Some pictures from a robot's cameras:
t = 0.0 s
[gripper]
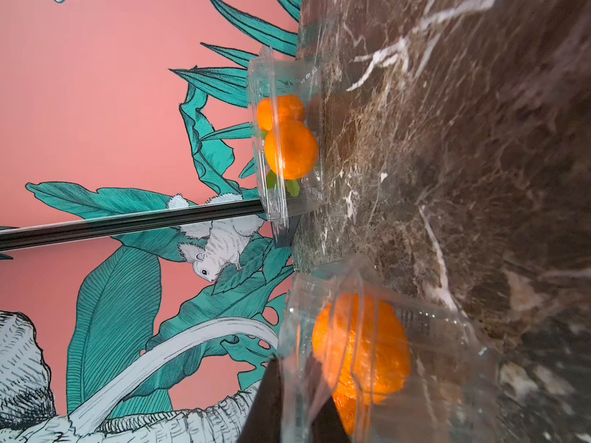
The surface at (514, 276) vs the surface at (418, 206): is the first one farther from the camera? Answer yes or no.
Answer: no
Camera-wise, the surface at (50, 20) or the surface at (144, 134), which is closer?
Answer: the surface at (50, 20)
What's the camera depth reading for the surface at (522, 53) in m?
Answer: 0.088 meters
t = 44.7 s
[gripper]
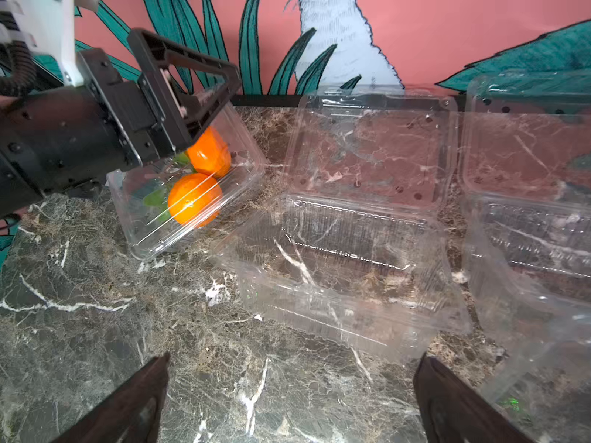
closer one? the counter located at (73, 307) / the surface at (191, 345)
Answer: the surface at (191, 345)
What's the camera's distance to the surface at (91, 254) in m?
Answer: 0.359 meters
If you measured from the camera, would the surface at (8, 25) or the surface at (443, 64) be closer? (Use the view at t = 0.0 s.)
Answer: the surface at (443, 64)
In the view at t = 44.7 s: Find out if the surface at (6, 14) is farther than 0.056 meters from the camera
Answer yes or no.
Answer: yes
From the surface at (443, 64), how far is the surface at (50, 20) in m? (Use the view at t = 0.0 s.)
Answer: 0.440 meters
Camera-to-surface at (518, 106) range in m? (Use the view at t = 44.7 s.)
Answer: 0.268 meters
